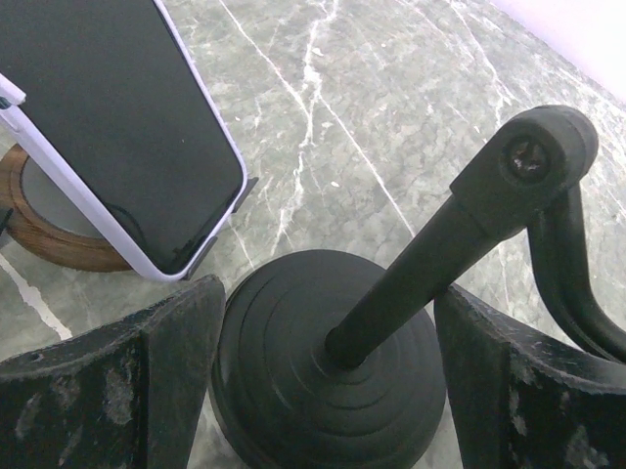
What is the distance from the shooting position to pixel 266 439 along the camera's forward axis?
0.164 meters

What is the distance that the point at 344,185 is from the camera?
269 millimetres

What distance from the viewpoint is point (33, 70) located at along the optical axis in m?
0.130

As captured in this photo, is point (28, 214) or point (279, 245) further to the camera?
point (279, 245)

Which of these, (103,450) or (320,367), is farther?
(320,367)

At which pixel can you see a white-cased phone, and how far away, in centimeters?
[118,128], 15.6 centimeters

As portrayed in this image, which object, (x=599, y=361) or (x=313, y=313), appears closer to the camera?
(x=599, y=361)

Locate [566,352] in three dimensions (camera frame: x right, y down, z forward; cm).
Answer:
(5.2, 2.4, 8.2)

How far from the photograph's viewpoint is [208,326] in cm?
13.6

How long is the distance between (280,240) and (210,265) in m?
0.040

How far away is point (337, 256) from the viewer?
217 millimetres

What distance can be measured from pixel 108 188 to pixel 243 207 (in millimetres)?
90

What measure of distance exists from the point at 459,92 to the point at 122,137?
0.316 m

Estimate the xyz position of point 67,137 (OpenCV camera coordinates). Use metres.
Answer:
(-0.078, -0.031, 0.141)

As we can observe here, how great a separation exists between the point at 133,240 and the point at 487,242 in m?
0.128

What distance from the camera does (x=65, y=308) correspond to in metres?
0.182

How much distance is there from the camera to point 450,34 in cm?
44.3

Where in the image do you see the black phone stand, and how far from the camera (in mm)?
(303, 392), 173 mm

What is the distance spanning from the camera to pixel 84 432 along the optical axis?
0.073 meters
